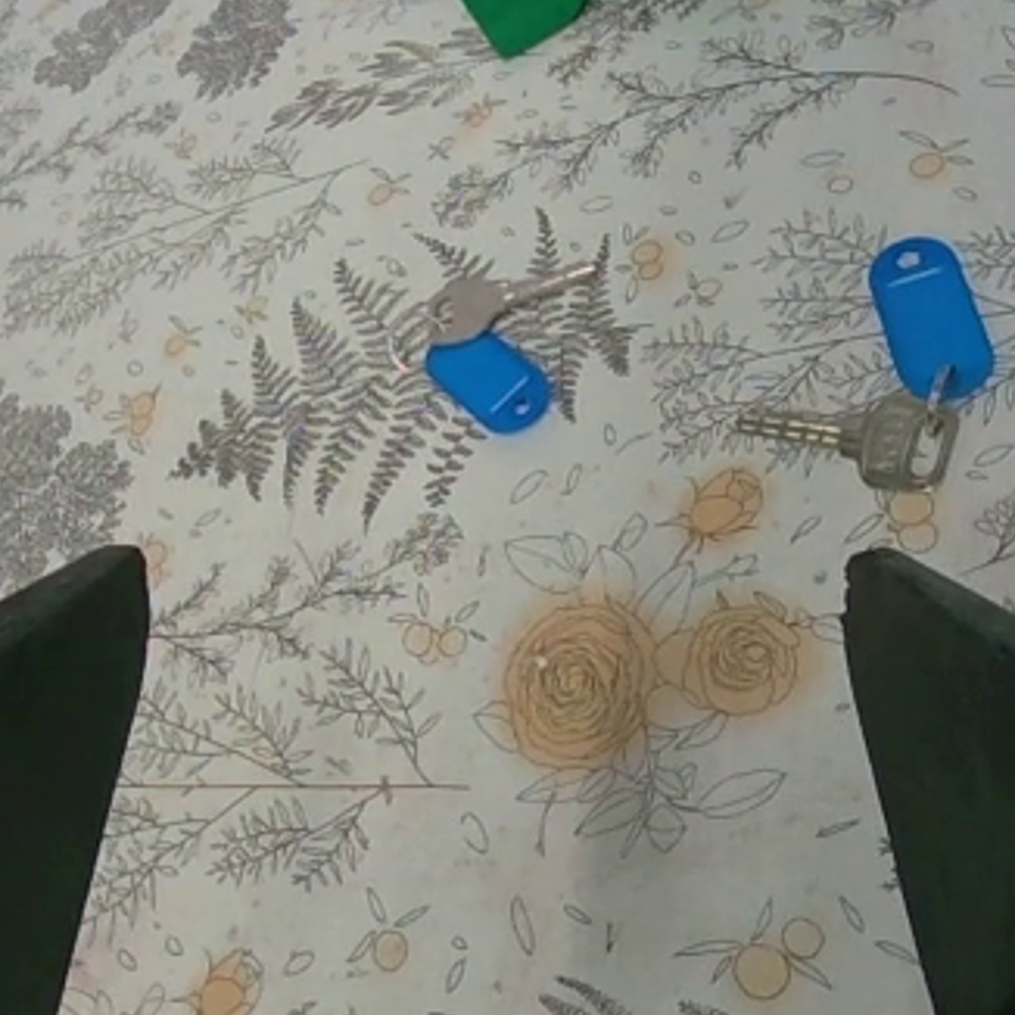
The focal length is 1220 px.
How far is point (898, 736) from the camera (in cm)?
13.1
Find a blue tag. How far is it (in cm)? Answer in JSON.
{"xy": [929, 312], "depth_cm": 29.4}
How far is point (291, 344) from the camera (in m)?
0.396
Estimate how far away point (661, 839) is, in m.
0.271
